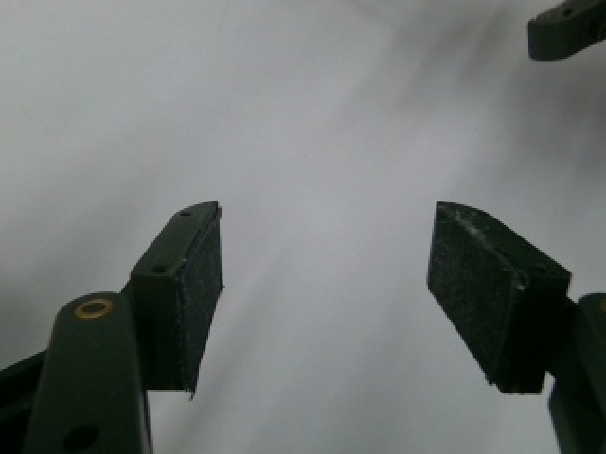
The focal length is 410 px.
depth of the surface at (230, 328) 16.0 cm
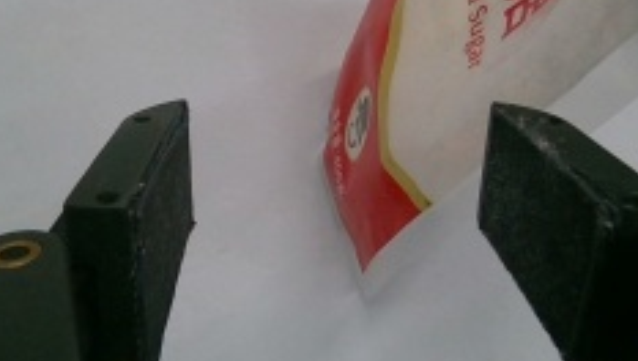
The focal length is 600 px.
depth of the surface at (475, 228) 22.0 cm
